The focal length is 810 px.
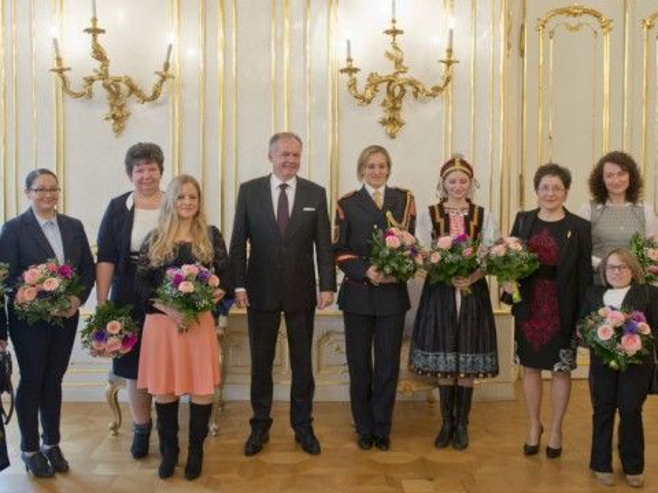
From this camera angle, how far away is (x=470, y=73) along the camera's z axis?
5.33m

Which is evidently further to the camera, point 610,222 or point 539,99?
point 539,99

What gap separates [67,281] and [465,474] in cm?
211

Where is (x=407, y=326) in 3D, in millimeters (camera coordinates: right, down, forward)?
(504, 512, 5140)

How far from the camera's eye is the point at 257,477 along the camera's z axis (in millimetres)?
3909

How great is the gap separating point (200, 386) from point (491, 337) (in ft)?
5.11

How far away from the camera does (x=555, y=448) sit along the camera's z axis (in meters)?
4.19

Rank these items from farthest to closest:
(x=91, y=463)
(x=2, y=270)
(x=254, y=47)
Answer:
1. (x=254, y=47)
2. (x=91, y=463)
3. (x=2, y=270)

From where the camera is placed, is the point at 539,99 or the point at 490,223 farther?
the point at 539,99

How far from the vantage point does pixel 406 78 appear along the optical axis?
5.28 meters

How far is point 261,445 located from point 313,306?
79cm

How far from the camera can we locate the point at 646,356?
3.68 m

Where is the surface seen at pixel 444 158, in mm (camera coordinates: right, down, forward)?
(771, -588, 5353)

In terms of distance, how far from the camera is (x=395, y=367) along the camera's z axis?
430 cm

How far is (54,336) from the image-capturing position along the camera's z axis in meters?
3.86

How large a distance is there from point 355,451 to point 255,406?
59 centimetres

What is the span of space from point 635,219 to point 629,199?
0.38ft

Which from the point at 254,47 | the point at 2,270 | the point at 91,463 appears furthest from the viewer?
the point at 254,47

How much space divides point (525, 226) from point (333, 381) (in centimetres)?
191

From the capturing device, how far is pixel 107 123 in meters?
5.33

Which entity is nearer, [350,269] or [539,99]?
[350,269]

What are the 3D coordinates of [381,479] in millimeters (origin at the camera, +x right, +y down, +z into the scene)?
(254, 1126, 3877)

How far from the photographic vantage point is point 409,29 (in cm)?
531
